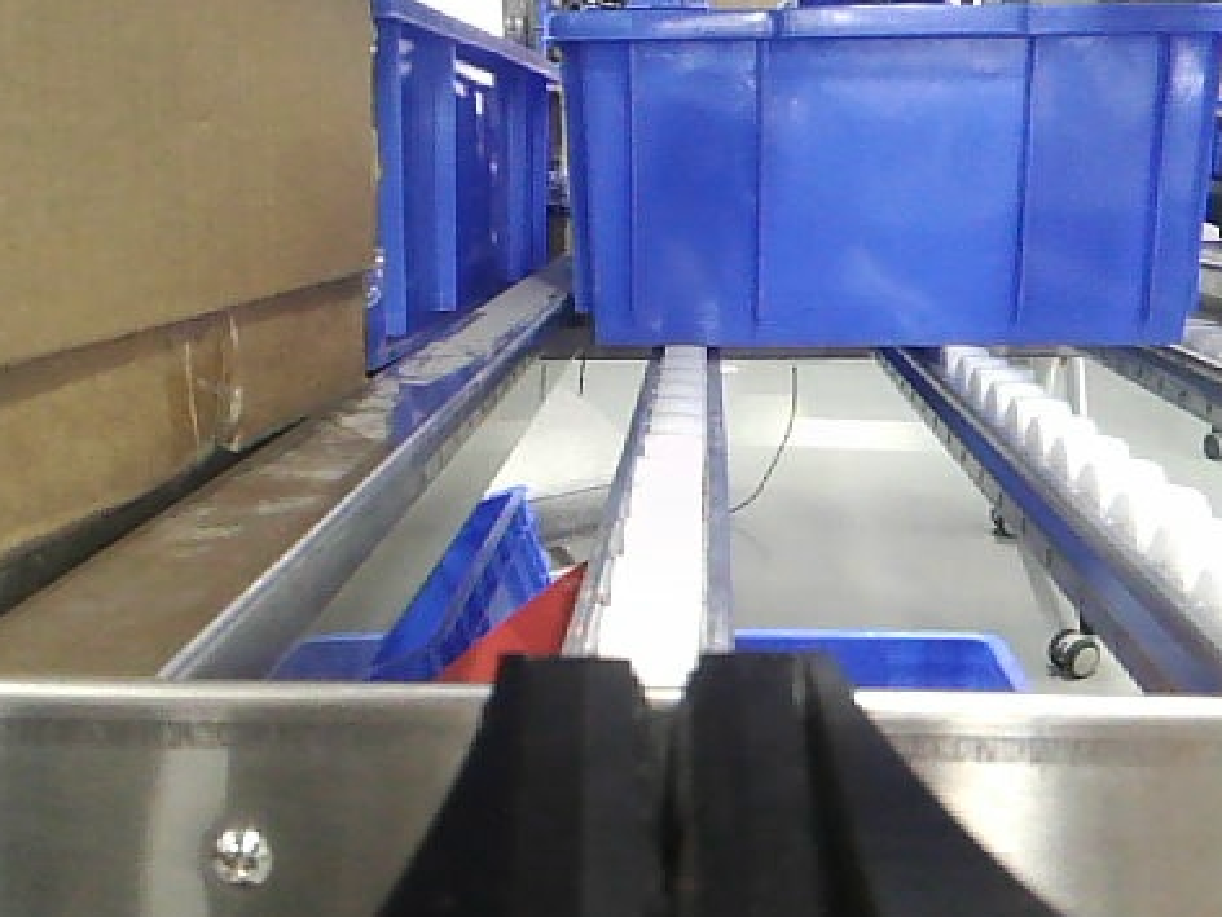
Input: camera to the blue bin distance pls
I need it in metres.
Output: 0.663 m
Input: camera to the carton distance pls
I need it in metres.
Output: 0.308 m
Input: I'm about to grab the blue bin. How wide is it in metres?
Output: 0.176 m
